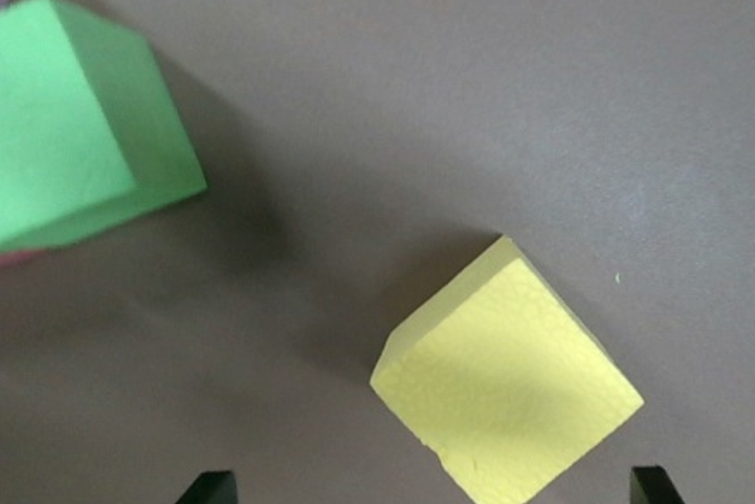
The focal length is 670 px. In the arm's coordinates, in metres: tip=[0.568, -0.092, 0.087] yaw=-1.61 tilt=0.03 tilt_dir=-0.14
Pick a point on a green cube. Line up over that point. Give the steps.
Green cube: pixel (56, 140)
Going straight down, the gripper lands at: (440, 434)
Error right in the picture ~ -0.106 m
Error up in the picture ~ 0.085 m
Picture right, in the arm's axes = (cos(yaw), sin(yaw)) = (cos(-1.61), sin(-1.61)) = (-0.039, -0.999)
Picture up, in the arm's axes = (-sin(yaw), cos(yaw)) = (0.999, -0.039)
Move = error right * picture right + error up * picture up = -0.106 * (-0.039, -0.999) + 0.085 * (0.999, -0.039) = (0.089, 0.103) m
Goal = tip + move = (0.568, -0.092) + (0.089, 0.103) = (0.657, 0.011) m
Length of the move = sqrt(0.089**2 + 0.103**2) = 0.136 m
Lined up before moving (within 0.02 m)? 0.136 >= 0.02, so no
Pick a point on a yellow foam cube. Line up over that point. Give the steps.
Yellow foam cube: pixel (493, 373)
Going straight down, the gripper lands at: (440, 434)
Error right in the picture ~ 0.015 m
Error up in the picture ~ 0.018 m
Picture right, in the arm's axes = (cos(yaw), sin(yaw)) = (cos(-1.61), sin(-1.61)) = (-0.039, -0.999)
Picture up, in the arm's axes = (-sin(yaw), cos(yaw)) = (0.999, -0.039)
Move = error right * picture right + error up * picture up = 0.015 * (-0.039, -0.999) + 0.018 * (0.999, -0.039) = (0.017, -0.016) m
Goal = tip + move = (0.568, -0.092) + (0.017, -0.016) = (0.585, -0.108) m
Length of the move = sqrt(0.017**2 + (-0.016)**2) = 0.023 m
Lined up before moving (within 0.02 m)? 0.023 >= 0.02, so no
